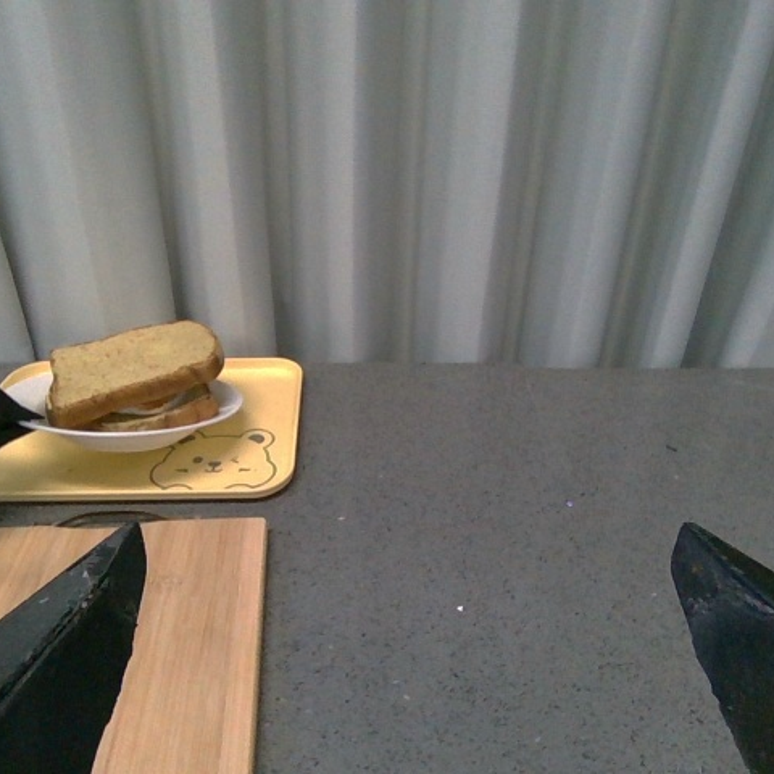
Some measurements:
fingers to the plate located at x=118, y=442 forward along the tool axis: 34.0 cm.
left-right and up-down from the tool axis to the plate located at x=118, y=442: 18.5 cm left and 21.4 cm down.
